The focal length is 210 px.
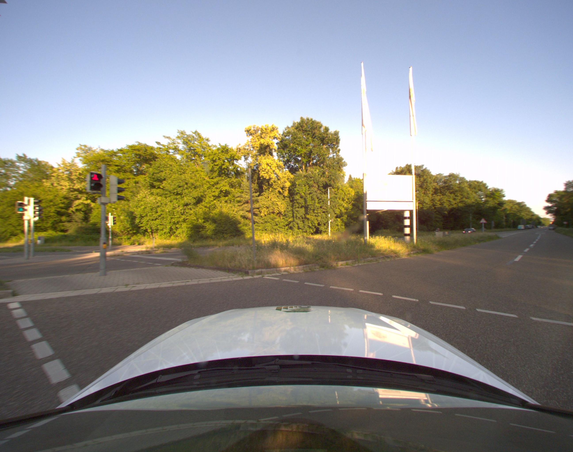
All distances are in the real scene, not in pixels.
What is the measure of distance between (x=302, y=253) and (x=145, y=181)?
107 ft

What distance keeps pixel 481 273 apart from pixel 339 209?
36610 millimetres

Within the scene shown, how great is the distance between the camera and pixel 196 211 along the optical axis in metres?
29.2

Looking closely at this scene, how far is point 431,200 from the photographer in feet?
223

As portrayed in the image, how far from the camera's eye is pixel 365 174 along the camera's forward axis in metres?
12.8

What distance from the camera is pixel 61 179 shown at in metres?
37.1

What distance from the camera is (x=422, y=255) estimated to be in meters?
11.0

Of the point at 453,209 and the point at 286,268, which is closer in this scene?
the point at 286,268

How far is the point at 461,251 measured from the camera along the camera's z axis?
12.9 metres

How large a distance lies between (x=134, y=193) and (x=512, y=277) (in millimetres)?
34235

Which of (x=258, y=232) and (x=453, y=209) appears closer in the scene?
(x=258, y=232)

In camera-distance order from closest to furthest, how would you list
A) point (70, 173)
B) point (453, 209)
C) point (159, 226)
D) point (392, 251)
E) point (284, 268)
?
point (284, 268)
point (392, 251)
point (159, 226)
point (70, 173)
point (453, 209)

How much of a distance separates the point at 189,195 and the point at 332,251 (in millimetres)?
24975

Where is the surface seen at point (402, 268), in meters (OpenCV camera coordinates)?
(4.00, 1.54, 7.65)

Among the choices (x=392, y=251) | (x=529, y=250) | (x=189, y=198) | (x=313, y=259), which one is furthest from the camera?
(x=189, y=198)

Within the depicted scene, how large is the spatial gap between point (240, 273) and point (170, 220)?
77.5 ft

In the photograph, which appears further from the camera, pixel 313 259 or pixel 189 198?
pixel 189 198

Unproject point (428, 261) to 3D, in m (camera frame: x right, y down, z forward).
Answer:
(5.86, 1.54, 9.13)

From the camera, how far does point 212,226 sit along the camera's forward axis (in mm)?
28070

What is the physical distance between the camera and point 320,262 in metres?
7.87

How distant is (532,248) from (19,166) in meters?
76.0

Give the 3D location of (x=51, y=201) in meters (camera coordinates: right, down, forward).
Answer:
(-35.63, -3.43, 31.92)

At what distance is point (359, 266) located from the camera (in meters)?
8.11
